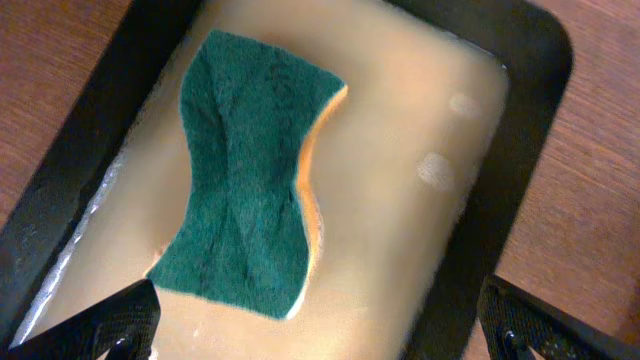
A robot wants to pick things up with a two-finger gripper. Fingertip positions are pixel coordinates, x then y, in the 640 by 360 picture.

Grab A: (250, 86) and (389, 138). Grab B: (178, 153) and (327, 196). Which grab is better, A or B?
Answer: B

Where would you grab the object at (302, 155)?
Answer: [[171, 157], [332, 194]]

